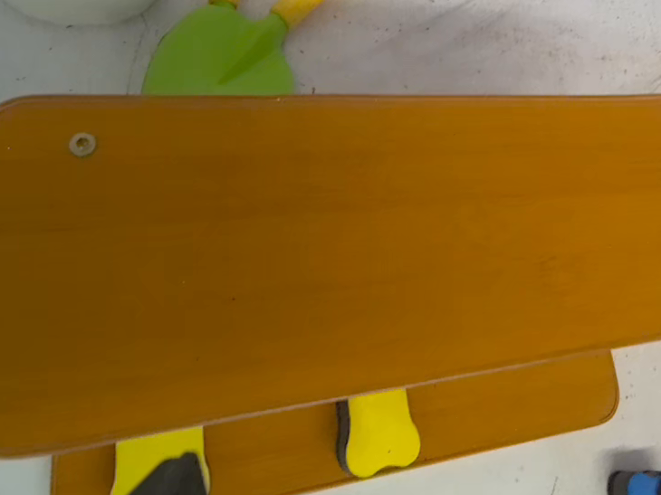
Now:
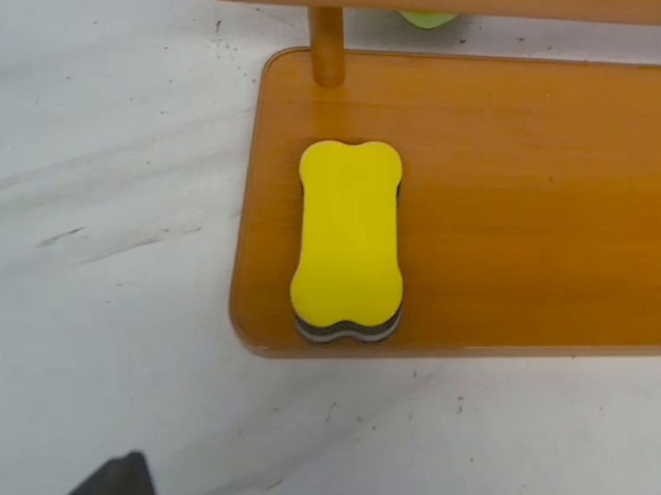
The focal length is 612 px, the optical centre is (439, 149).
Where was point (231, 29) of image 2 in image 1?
hidden
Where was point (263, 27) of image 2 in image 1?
hidden
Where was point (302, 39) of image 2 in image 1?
hidden
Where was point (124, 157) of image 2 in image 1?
out of view
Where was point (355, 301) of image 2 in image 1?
out of view
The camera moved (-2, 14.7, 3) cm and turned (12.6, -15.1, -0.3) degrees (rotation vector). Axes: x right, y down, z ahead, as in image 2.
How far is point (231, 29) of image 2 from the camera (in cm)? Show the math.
Same point in image 1: hidden, so can't triangulate
Depth by eye ≈ 30.9 cm
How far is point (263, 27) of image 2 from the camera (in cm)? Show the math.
Same point in image 1: hidden, so can't triangulate
Depth by eye ≈ 31.1 cm
